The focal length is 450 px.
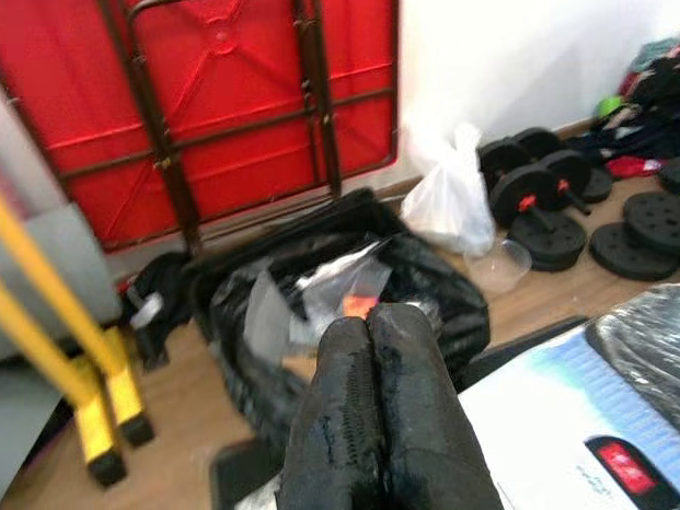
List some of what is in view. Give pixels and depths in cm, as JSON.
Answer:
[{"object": "white plastic bag", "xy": [449, 204], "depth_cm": 123.4}, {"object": "open black bag", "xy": [329, 303], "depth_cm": 89.1}]

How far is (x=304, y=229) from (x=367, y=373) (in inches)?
34.31

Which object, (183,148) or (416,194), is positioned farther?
(416,194)

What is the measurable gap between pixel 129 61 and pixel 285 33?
33.0 centimetres

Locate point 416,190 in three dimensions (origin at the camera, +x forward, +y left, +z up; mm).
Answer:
(1260, -217, 183)

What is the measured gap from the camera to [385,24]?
41.56 inches

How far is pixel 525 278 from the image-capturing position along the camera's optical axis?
1.177 meters

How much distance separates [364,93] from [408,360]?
1143mm

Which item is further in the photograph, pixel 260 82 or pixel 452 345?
pixel 260 82

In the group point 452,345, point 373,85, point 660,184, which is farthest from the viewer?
point 660,184

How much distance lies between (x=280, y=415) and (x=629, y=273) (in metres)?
0.960

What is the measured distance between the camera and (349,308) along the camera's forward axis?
2.941ft

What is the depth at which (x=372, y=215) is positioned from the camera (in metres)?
0.998

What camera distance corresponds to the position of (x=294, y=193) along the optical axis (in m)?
1.197

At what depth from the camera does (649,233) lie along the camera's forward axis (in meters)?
1.160

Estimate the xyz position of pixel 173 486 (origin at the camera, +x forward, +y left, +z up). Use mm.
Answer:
(870, 324, -451)

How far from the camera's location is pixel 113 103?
91.1 centimetres

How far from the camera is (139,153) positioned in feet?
3.233
